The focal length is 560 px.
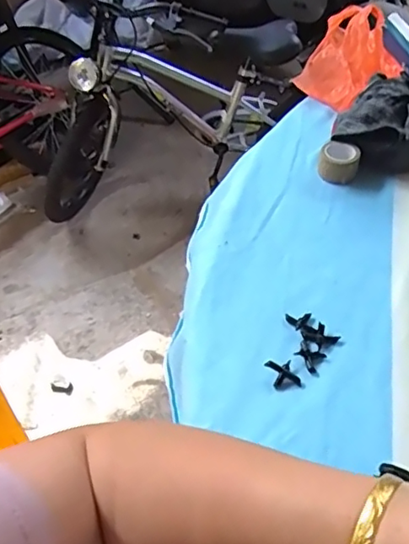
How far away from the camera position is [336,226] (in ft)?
1.630

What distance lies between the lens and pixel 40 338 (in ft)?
4.895

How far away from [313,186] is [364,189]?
0.050 meters

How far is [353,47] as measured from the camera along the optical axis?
0.638m

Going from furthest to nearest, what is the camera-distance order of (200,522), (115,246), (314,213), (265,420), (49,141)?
(49,141) > (115,246) > (314,213) > (265,420) > (200,522)

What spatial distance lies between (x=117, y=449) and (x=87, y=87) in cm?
123.1

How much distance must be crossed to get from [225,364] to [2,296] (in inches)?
53.41

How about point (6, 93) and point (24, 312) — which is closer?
point (24, 312)

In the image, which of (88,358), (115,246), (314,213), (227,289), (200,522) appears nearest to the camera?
(200,522)

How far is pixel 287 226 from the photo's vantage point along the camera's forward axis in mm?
498

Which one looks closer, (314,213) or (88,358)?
(314,213)

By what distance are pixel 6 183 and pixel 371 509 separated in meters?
1.982

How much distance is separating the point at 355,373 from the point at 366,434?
0.151 feet

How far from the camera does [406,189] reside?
0.527m

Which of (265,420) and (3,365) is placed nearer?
(265,420)

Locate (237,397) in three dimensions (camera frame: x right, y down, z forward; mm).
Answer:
(23, 86, 389)

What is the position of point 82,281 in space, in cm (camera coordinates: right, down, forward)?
(-35.1, 2.7, 162.9)

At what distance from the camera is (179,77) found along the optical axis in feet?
5.013

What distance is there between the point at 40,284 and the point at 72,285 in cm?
10.5

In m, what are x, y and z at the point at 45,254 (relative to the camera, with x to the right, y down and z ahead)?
(-0.479, -0.053, 1.714)

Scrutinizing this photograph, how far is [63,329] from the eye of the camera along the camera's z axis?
1500 millimetres

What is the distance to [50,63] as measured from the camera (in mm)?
2450

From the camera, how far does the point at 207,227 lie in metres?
0.523
